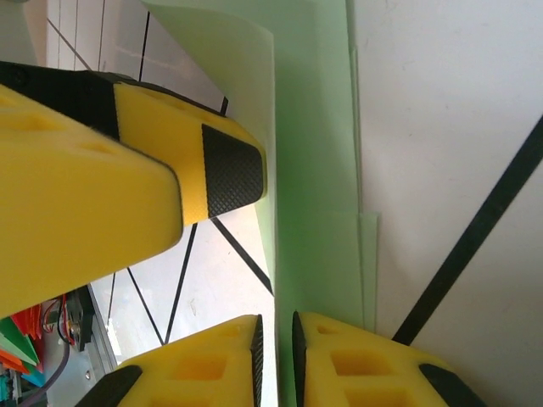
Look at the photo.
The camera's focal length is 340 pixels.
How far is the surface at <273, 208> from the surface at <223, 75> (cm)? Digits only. 5.9
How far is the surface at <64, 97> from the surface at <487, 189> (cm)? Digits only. 13.1
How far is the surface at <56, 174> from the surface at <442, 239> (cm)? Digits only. 7.4
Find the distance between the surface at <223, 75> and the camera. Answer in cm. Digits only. 13.1
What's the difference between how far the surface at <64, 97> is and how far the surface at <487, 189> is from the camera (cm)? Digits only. 5.3
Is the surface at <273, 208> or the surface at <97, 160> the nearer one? surface at <97, 160>
